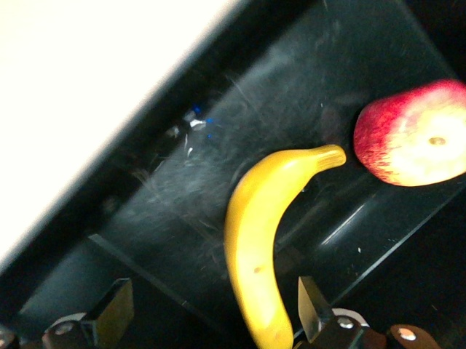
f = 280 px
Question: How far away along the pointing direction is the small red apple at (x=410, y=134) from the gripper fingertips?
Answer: 13 mm ahead.

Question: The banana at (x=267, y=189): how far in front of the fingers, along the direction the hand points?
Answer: Approx. 42 mm.

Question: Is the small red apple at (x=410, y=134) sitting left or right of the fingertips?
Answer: The answer is right.

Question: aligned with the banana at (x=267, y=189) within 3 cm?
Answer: no

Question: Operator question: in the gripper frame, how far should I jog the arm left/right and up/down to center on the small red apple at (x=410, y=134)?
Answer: It's 116 mm to the right and 88 mm up.

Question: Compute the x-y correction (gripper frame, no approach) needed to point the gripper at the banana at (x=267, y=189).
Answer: The sideways and vertical offset from the gripper's axis to the banana at (x=267, y=189) is 33 mm to the right and 50 mm up.

